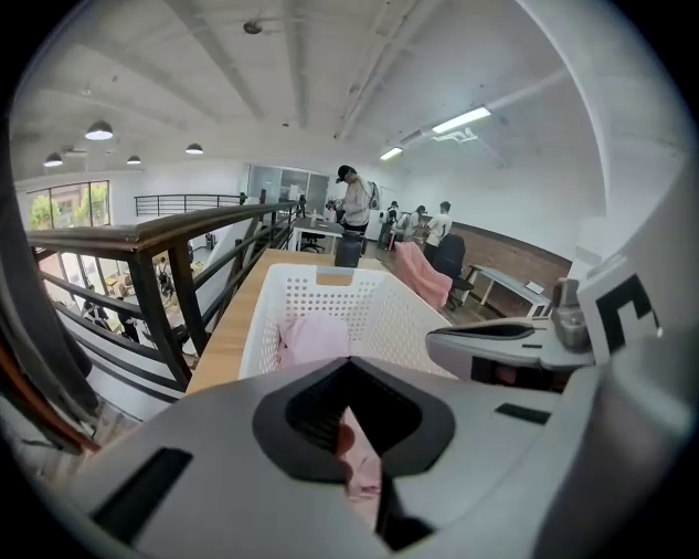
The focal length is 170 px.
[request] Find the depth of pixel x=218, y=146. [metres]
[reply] 3.27
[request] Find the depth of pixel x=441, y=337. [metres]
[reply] 0.13
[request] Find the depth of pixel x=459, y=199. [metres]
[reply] 3.35
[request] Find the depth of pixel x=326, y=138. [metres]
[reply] 4.42
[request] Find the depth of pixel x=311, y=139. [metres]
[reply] 4.30
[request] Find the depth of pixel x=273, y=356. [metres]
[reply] 0.23
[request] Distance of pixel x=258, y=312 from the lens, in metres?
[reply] 0.17
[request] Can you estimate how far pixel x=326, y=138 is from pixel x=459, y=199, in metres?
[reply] 4.48
